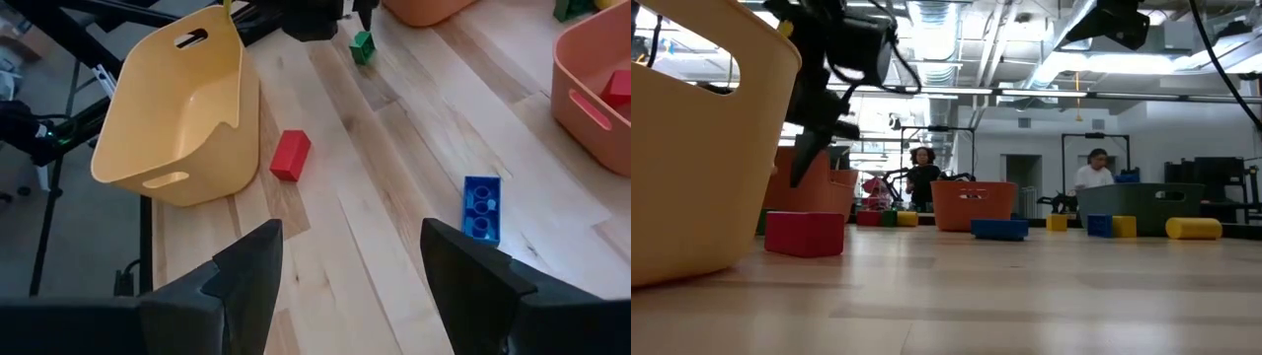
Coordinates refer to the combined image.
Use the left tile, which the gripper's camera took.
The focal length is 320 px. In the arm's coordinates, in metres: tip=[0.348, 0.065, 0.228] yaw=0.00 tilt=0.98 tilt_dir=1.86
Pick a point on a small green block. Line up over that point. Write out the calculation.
Small green block: at (362, 44)
Where the gripper would land: (428, 324)
Error right in the picture ~ -0.025 m
Error up in the picture ~ 0.360 m
Picture right, in the arm's axes = (cos(yaw), sin(yaw)) = (cos(0.00), sin(0.00)) = (1.000, 0.000)
Picture up, in the arm's axes = (-sin(yaw), cos(yaw)) = (0.000, 1.000)
Move = error right * picture right + error up * picture up = -0.025 * (1.000, 0.000) + 0.360 * (0.000, 1.000) = (-0.025, 0.360) m
Target = tip + move = (0.348, 0.065) + (-0.025, 0.360) = (0.323, 0.425) m
Length of the move = sqrt((-0.025)**2 + 0.360**2) = 0.361 m
Already lined up (within 0.02 m)? 0.361 >= 0.02, so no
